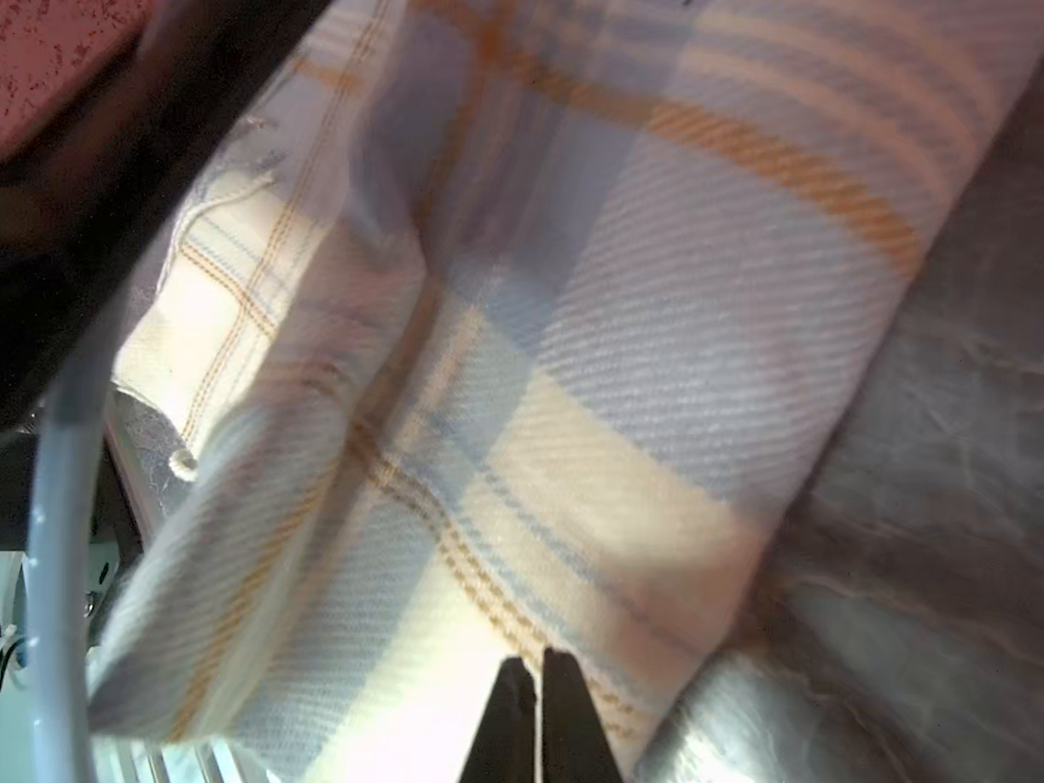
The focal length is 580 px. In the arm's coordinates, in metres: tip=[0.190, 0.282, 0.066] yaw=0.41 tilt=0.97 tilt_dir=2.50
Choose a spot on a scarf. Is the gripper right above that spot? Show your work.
Scarf: pixel (652, 261)
Going straight down, the gripper lands at: (665, 659)
Gap right in the picture ≈ 0.022 m (measured parallel to the ground, though from here the point appears left of the landing spot)
Gap up in the picture ≈ 0.072 m
Picture right, in the arm's axes = (cos(yaw), sin(yaw)) = (cos(0.41), sin(0.41)) = (0.917, 0.399)
Picture up, in the arm's axes = (-sin(yaw), cos(yaw)) = (-0.399, 0.917)
Move = gap right · picture right + gap up · picture up = 0.022 · (0.917, 0.399) + 0.072 · (-0.399, 0.917) = (-0.009, 0.075) m
Goal = tip + move = (0.190, 0.282) + (-0.009, 0.075) = (0.181, 0.357) m
Distance to move = √((-0.009)² + 0.075²) = 0.076 m
Lined up (within 0.02 m)? 0.076 ≥ 0.02, so no
